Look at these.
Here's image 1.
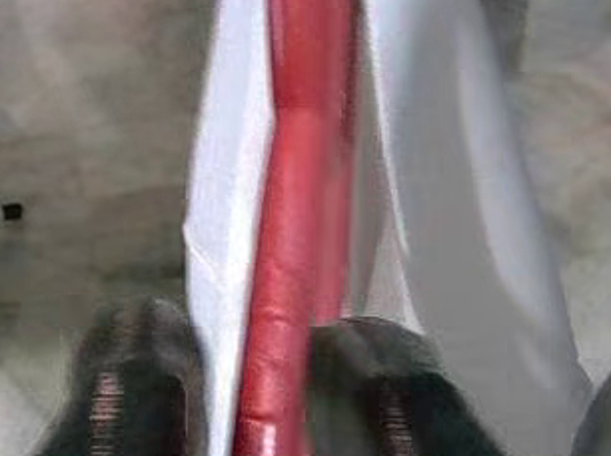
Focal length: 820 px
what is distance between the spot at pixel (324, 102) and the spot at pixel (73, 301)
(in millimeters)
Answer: 934
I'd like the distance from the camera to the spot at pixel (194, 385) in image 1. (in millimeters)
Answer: 78
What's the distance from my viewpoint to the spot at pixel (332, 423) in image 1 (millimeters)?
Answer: 84
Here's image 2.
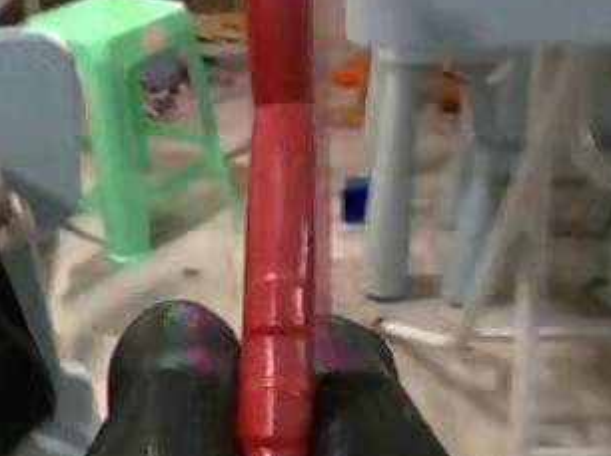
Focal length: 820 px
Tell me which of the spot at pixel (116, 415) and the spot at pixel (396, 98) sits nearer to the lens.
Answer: spot at pixel (116, 415)
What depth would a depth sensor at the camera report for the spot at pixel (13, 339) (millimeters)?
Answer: 522
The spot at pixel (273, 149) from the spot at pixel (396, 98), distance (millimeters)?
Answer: 1193
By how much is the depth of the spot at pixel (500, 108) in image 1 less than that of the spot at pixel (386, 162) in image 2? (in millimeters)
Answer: 1104
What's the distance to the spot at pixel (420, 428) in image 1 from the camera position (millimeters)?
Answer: 70
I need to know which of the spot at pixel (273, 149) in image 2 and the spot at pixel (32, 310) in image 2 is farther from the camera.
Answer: spot at pixel (32, 310) in image 2
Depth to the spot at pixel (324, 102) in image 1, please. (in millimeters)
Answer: 122
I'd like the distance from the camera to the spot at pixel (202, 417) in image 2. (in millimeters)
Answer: 69
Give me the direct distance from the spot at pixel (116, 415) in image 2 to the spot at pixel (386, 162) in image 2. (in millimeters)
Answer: 1253
